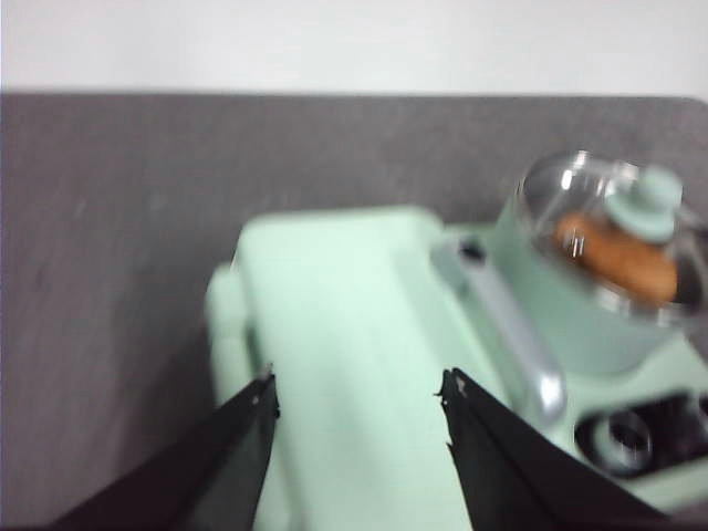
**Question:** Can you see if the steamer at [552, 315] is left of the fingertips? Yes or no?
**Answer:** no

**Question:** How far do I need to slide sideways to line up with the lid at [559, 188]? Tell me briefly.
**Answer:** Roughly 15.4cm right for the lid at [559, 188].

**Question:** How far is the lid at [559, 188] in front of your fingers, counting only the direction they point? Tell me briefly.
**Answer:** 28.8cm more.

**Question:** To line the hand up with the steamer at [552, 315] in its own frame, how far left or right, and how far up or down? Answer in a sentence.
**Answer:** Shift 12.7cm right and 7.9cm down.

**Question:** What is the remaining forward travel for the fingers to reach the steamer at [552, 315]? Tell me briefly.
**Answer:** Roughly 20.2cm.

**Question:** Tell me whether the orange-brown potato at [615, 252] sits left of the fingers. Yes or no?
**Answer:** no

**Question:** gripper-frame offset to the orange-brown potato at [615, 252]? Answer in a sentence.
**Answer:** Move 17.1cm right, 4.1cm down and 22.1cm forward.

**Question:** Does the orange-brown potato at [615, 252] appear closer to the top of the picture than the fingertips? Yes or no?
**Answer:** Yes.

